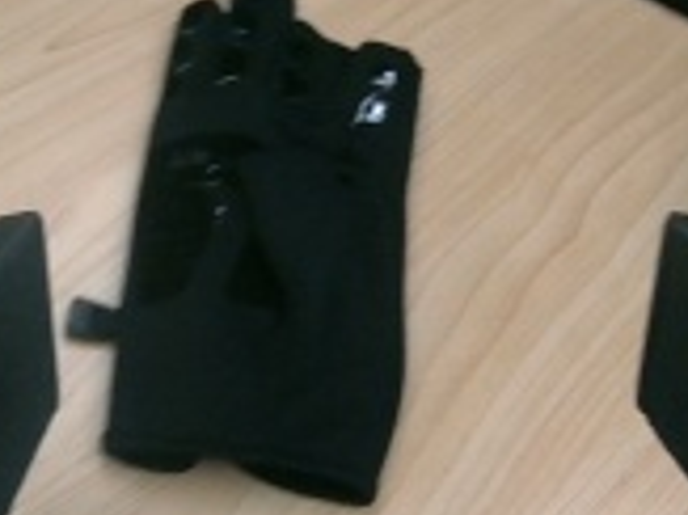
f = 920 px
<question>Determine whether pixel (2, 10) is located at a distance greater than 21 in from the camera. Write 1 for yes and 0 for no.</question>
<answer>0</answer>
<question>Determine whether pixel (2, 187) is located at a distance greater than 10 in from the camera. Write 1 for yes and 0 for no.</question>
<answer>1</answer>
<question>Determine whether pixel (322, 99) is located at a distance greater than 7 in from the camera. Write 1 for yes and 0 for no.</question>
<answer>1</answer>
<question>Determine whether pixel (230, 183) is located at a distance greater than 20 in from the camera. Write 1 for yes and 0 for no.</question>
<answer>0</answer>
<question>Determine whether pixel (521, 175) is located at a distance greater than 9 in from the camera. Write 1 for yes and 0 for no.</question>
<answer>1</answer>
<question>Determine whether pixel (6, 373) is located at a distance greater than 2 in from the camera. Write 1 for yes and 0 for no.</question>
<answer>1</answer>
